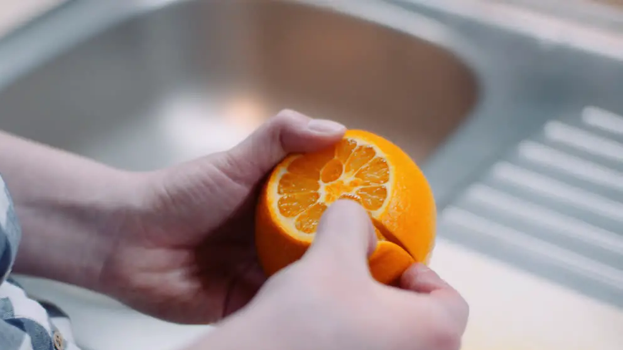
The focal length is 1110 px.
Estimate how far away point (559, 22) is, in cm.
66.4
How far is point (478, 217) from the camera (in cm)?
56.7
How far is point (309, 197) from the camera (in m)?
0.481
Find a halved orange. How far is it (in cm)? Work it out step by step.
Location: (358, 183)
Edge pixels: (258, 206), (435, 202)
Size in pixels = sqrt((435 - 258)^2 + (206 - 202)^2) = 177 px
Physical size ≈ 7.6 cm
Depth = focal length * physical size / size in pixels = 1110 * 7.6 / 177 = 47.7 cm
